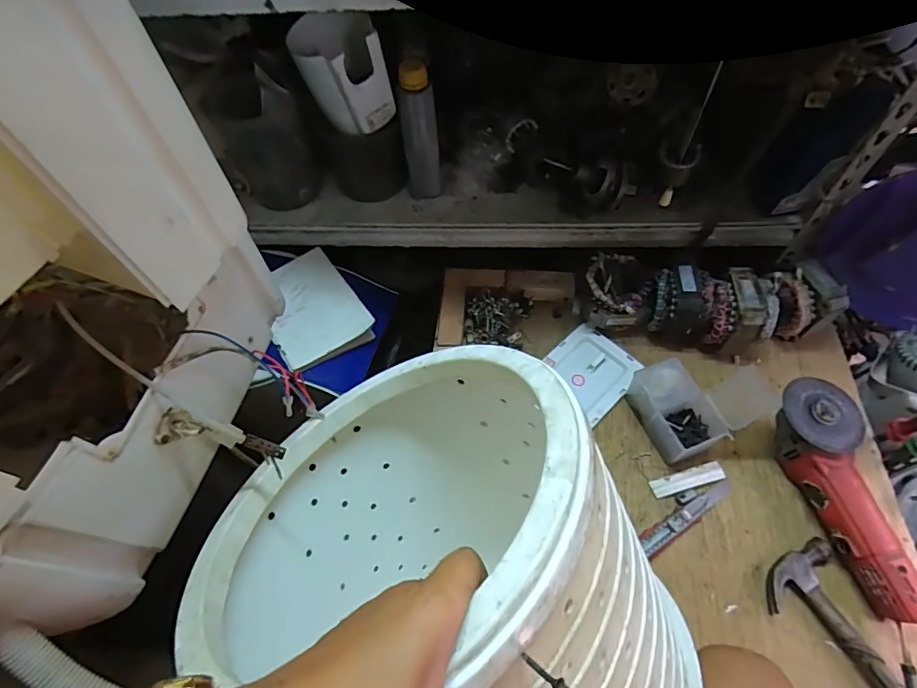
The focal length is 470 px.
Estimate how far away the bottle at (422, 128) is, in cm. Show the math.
Endpoints: (411, 57), (426, 198)
True size ≈ 23.4 cm
Size in pixels = √((426 - 411)² + (198 - 57)²) = 142 px
Distance from the camera = focal length × true size / size in pixels = 470 × 23.4 / 142 = 77.5 cm
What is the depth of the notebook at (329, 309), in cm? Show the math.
Endpoints: (284, 264), (335, 355)
True size ≈ 17.7 cm
Size in pixels = √((335 - 284)² + (355 - 264)²) = 104 px
Distance from the camera = focal length × true size / size in pixels = 470 × 17.7 / 104 = 80.0 cm
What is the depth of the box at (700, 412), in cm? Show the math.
Endpoints: (644, 430), (758, 368)
True size ≈ 18.2 cm
Size in pixels = √((758 - 644)² + (430 - 368)²) = 130 px
Distance from the camera = focal length × true size / size in pixels = 470 × 18.2 / 130 = 65.8 cm
